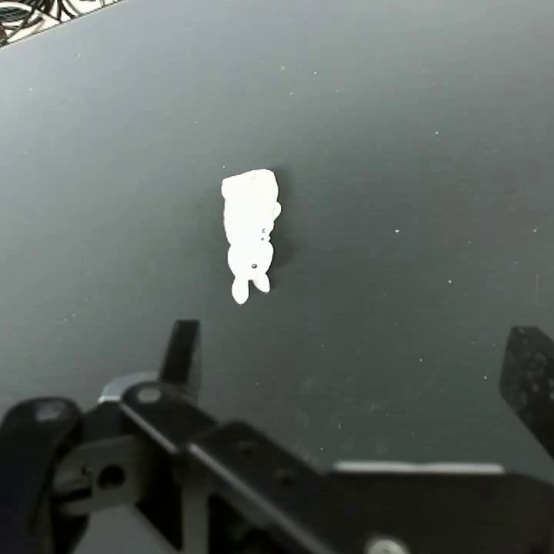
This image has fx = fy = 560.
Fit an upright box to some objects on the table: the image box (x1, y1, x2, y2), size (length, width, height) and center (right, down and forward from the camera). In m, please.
- white bunny figurine: [227, 241, 273, 305]; [0.049, 0.032, 0.018]; [-0.020, -0.005, 0.436] m

